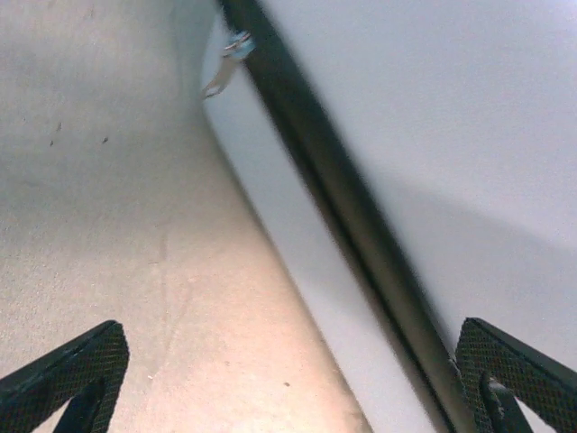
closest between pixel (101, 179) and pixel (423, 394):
pixel (423, 394)
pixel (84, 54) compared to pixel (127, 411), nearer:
pixel (127, 411)
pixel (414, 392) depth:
0.154 metres
